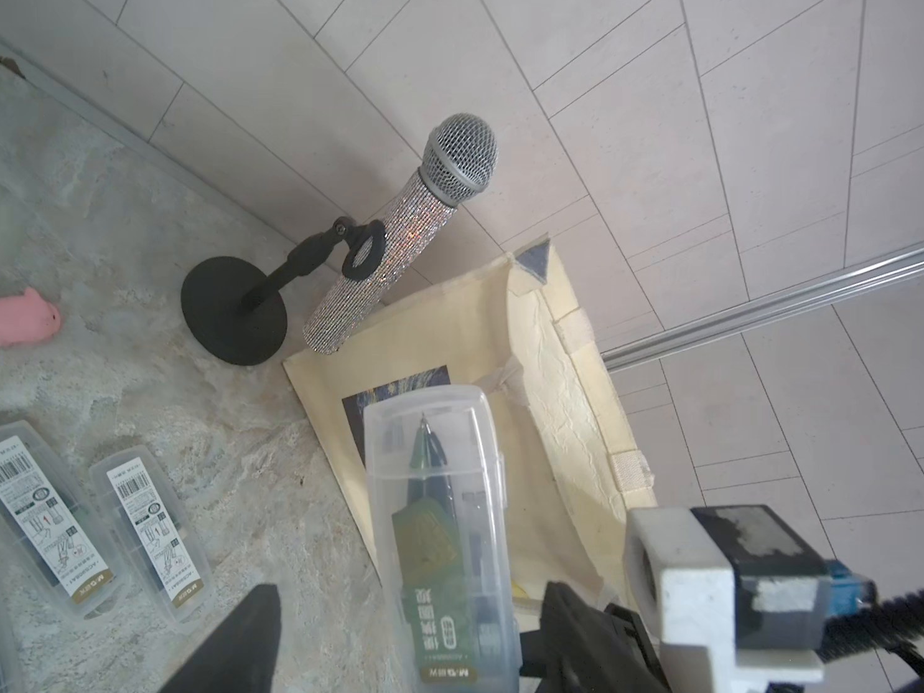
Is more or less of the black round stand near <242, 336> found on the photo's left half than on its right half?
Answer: more
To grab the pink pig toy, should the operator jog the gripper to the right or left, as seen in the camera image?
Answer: left
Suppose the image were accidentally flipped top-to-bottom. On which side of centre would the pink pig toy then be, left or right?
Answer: left
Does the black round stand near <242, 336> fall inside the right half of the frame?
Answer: no
